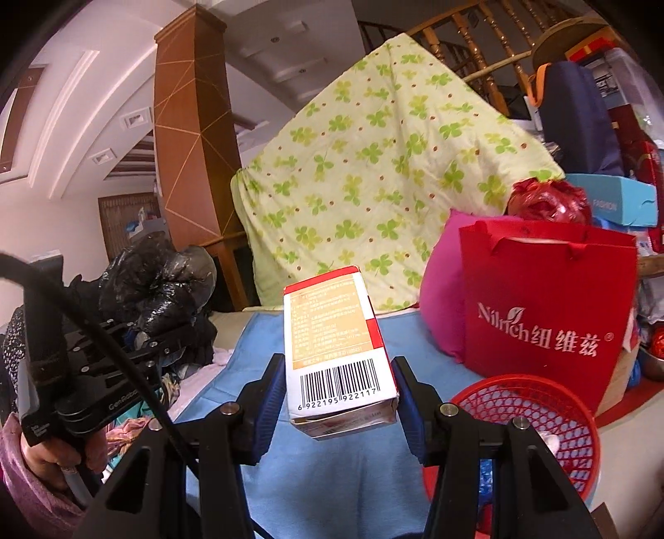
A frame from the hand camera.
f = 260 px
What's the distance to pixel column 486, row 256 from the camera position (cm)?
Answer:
About 36.4 cm.
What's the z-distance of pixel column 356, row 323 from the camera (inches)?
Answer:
About 4.6 in.
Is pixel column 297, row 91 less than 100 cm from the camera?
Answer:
Nope.
